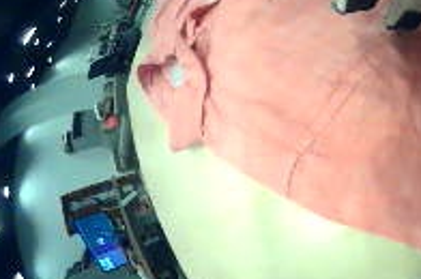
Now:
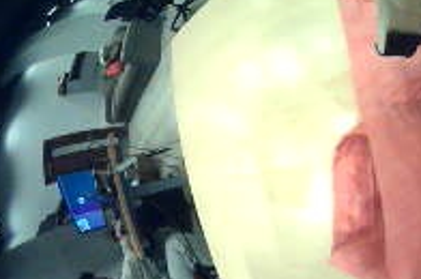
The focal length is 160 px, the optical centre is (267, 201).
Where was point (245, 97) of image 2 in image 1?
[148, 106]
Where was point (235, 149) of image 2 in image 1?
[151, 144]
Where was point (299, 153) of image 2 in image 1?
[166, 123]
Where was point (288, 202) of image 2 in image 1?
[173, 166]
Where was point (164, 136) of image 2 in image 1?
hidden
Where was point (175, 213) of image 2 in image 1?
hidden
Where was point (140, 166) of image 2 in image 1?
hidden
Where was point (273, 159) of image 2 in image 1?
[161, 138]
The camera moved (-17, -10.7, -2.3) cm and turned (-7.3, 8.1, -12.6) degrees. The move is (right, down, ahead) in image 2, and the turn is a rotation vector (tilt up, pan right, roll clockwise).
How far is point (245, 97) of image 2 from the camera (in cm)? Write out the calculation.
Match in image 1: (148, 106)
Lens distortion: too large to triangulate
Estimated depth ≈ 18.8 cm
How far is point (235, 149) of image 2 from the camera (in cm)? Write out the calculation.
Match in image 1: (151, 144)
Lens distortion: too large to triangulate
Estimated depth ≈ 22.1 cm
